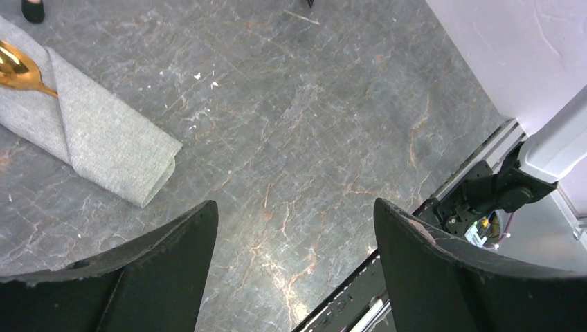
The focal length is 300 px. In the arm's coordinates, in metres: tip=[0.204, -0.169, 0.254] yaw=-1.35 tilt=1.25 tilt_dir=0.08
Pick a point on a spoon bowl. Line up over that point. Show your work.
Spoon bowl: pixel (17, 68)
Going straight down, the gripper lands at: (217, 244)
Offset right in the picture ≈ -0.220 m
Offset up in the picture ≈ 0.165 m
Picture right, in the arm's axes = (cos(yaw), sin(yaw)) = (cos(-1.35), sin(-1.35)) = (0.219, -0.976)
Picture up, in the arm's axes = (-sin(yaw), cos(yaw)) = (0.976, 0.219)
Move = offset right × picture right + offset up × picture up = -0.220 × (0.219, -0.976) + 0.165 × (0.976, 0.219) = (0.113, 0.251) m
New position = tip + move = (0.204, -0.169) + (0.113, 0.251) = (0.317, 0.082) m
Length of the move = √(0.113² + 0.251²) = 0.275 m
Lined up before the move (within 0.02 m)? 0.275 ≥ 0.02, so no
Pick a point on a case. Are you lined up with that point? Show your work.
Case: pixel (91, 132)
Going straight down, the gripper lands at: (217, 244)
Offset right in the picture ≈ -0.148 m
Offset up in the picture ≈ 0.109 m
Picture right, in the arm's axes = (cos(yaw), sin(yaw)) = (cos(-1.35), sin(-1.35)) = (0.219, -0.976)
Picture up, in the arm's axes = (-sin(yaw), cos(yaw)) = (0.976, 0.219)
Move = offset right × picture right + offset up × picture up = -0.148 × (0.219, -0.976) + 0.109 × (0.976, 0.219) = (0.074, 0.168) m
New position = tip + move = (0.204, -0.169) + (0.074, 0.168) = (0.278, -0.001) m
Length of the move = √(0.074² + 0.168²) = 0.184 m
Lined up (within 0.02 m)? 0.184 ≥ 0.02, so no
